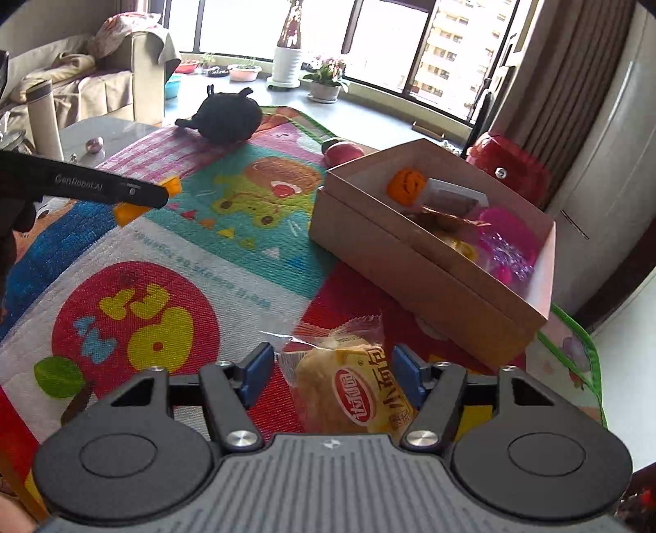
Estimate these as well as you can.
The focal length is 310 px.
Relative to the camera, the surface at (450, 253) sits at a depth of 196 mm.
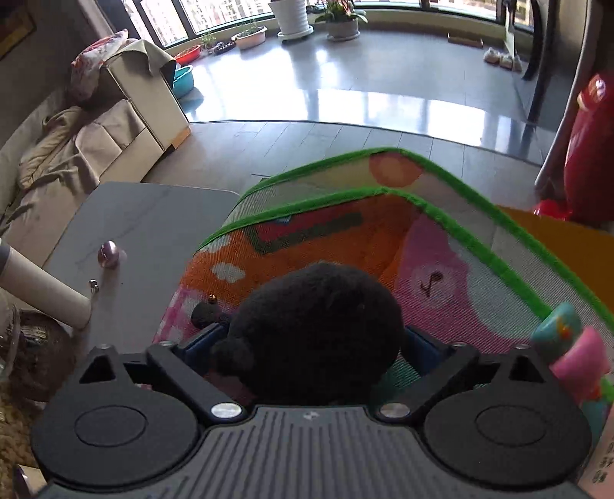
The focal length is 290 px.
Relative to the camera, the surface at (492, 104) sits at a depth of 1085 mm.
